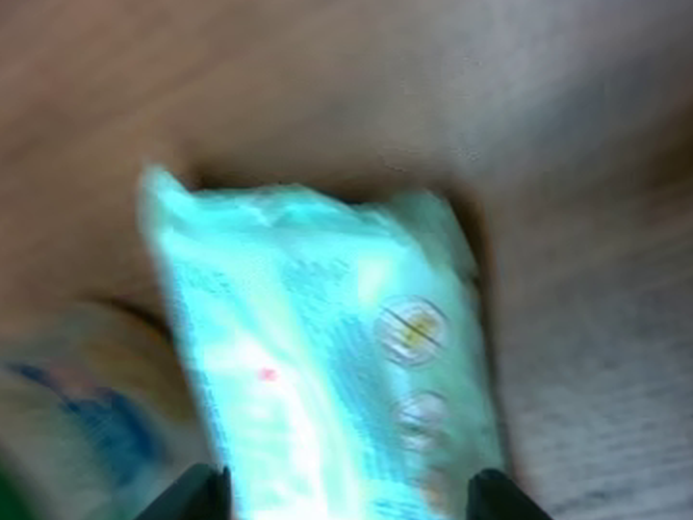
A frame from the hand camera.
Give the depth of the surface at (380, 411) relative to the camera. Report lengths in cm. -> 13.0 cm or so.
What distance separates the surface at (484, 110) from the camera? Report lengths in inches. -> Approximately 5.1 in.
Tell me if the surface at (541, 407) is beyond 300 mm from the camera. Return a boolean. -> False
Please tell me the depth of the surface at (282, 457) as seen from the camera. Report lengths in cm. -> The surface at (282, 457) sits about 13.7 cm away.
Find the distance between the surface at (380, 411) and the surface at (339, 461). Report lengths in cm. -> Straight line: 1.5 cm.
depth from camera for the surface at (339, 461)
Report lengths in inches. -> It's 5.2 in away.
